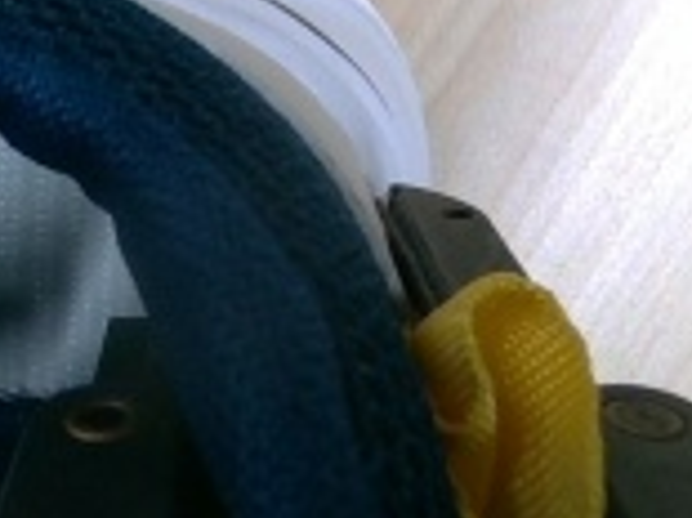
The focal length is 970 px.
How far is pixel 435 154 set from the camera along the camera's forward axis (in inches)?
6.62

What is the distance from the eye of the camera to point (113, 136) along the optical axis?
0.226 feet

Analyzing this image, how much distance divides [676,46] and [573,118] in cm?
2.1

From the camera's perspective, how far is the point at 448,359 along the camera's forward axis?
77 millimetres

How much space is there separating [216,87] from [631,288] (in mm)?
128

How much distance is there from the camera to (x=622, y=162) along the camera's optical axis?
17.6cm

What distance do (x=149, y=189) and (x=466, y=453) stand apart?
31 millimetres

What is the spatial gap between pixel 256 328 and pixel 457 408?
0.018m

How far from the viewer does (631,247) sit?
181 millimetres

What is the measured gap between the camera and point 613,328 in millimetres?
186

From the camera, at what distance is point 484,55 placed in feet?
0.538

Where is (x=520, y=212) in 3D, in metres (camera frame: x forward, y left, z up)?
(0.175, -0.030, 0.008)

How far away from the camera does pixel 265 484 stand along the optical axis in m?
0.067

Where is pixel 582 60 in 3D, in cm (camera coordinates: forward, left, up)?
(16.8, -3.9, 3.4)

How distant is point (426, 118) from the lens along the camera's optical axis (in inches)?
6.52

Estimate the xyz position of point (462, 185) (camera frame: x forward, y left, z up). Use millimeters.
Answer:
(171, -20, 13)
